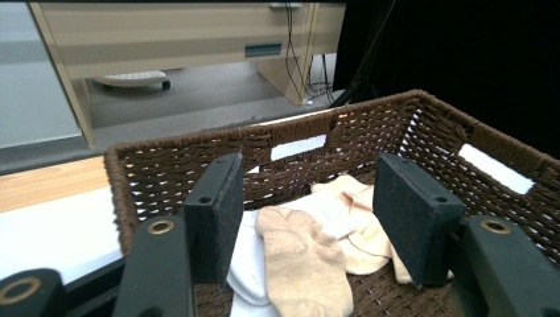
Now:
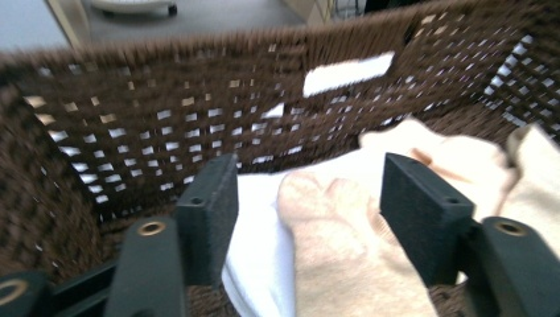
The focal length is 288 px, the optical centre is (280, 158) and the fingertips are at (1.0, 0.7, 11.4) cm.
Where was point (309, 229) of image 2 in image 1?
[273, 234]
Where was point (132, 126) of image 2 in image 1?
[172, 178]
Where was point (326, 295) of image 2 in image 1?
[283, 271]
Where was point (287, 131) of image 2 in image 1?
[261, 182]
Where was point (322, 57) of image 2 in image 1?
[281, 139]
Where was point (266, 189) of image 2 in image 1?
[248, 218]
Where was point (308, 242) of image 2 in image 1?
[272, 241]
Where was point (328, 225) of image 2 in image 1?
[284, 233]
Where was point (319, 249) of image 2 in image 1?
[278, 245]
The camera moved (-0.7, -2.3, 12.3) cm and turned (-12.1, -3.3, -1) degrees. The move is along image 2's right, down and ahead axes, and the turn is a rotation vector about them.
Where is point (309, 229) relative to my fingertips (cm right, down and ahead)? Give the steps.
Same point in image 1: (273, 234)
Lens distortion: small
Corrected for the turn = (273, 234) rotated by (12.1, 3.3, 1) degrees = (289, 172)
Parallax in y = 172 - 229 = -57 px
Pixels from centre = 172 - 158 = 14 px
Depth = (focal length * move down - pixels from centre * move ahead) / parallax = (288 * (-2.3) - 14 * 12.3) / (-57) = (-662.4 - 172.2) / (-57) = -834.6 / (-57) = 14.6 cm
Right of the camera = (x - centre x) * depth / focal length = (309 - 280) * 14.6 / 288 = 1.5 cm
Down from the camera = (y - centre y) * depth / focal length = (229 - 158) * 14.6 / 288 = 3.6 cm
From the fingertips = (right, down, depth) - fingertips = (1.5, 3.6, 14.6) - (1.0, 0.7, 11.4) = (0.5, 2.9, 3.2) cm
If I closed now, would that point be between the fingertips? no
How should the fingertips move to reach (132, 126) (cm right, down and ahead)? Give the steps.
Same point in image 1: (172, 178)
Lens distortion: small
Corrected for the turn = (172, 178) rotated by (12.1, 3.3, 1) degrees = (190, 115)
Parallax in x = 190 - 132 = 58 px
Pixels from centre = 190 - 280 = -90 px
Depth = (focal length * move right - pixels from centre * move ahead) / parallax = (288 * (-0.7) - (-90) * 12.3) / 58 = (-201.6 - (-1107)) / 58 = 905.4 / 58 = 15.6 cm
Right of the camera = (x - centre x) * depth / focal length = (132 - 280) * 15.6 / 288 = -8.0 cm
Down from the camera = (y - centre y) * depth / focal length = (126 - 158) * 15.6 / 288 = -1.7 cm
From the fingertips = (right, down, depth) - fingertips = (-8.0, -1.7, 15.6) - (1.0, 0.7, 11.4) = (-9.0, -2.4, 4.2) cm
If I closed now, would that point be between the fingertips? no
